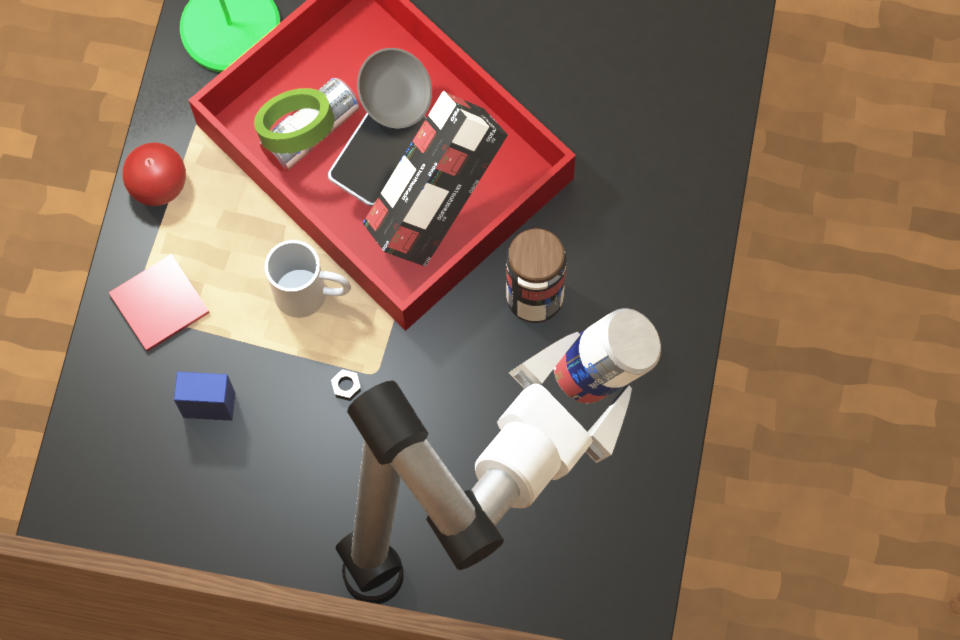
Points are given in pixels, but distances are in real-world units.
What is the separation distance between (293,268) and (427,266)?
0.171 m

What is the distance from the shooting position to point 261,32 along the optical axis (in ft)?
8.693

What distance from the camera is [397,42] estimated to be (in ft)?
8.723

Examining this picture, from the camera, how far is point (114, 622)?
2186mm

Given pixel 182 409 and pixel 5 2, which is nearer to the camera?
pixel 182 409

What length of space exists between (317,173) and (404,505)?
0.458 metres

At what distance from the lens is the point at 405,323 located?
250.1 centimetres

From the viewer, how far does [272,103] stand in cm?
255.4

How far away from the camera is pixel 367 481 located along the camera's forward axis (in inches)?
79.69

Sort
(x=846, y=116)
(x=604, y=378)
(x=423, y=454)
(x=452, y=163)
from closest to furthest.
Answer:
(x=423, y=454)
(x=604, y=378)
(x=452, y=163)
(x=846, y=116)

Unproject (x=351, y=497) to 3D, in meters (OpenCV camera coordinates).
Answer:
(-0.158, 0.218, 2.454)

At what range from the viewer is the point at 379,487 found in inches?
79.69

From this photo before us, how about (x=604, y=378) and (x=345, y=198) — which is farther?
(x=345, y=198)

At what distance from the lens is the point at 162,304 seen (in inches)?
99.69

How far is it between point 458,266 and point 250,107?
1.226 ft

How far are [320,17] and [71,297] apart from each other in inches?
41.73

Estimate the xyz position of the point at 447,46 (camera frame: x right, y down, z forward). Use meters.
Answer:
(-0.042, -0.353, 2.580)
